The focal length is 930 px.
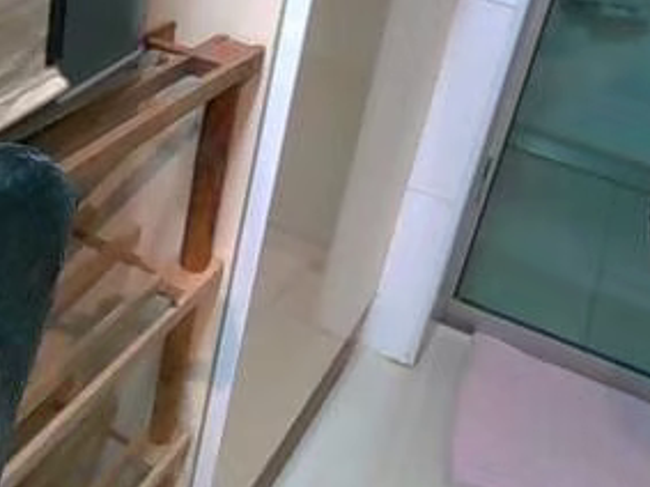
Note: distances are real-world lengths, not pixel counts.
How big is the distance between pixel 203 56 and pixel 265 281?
0.774ft

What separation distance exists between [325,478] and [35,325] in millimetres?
1052

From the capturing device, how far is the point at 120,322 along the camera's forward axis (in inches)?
26.62

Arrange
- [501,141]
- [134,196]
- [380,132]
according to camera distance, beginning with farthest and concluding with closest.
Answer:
1. [501,141]
2. [380,132]
3. [134,196]

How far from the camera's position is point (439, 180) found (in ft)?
3.780

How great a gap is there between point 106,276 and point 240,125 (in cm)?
14.4

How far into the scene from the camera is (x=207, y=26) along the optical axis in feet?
2.091

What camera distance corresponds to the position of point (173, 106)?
534mm

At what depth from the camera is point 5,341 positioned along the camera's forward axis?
0.085 m

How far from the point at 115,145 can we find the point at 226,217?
0.225 m

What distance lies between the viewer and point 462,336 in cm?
136.9

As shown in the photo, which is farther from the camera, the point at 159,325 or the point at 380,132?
the point at 380,132

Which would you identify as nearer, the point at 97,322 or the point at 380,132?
the point at 97,322

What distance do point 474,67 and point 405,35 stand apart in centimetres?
22.1

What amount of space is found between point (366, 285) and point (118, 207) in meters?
0.600

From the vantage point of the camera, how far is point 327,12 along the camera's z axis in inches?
25.22

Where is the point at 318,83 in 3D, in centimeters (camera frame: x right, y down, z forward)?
(-0.5, -12.2, 69.1)

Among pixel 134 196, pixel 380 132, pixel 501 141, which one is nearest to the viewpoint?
pixel 134 196

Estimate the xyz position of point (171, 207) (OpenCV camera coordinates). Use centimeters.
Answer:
(-11.2, -2.7, 67.1)

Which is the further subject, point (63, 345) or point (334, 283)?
point (334, 283)

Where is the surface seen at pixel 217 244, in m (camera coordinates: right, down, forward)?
(-0.084, -0.001, 0.721)

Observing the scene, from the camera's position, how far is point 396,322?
50.01 inches

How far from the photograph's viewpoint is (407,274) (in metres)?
1.231
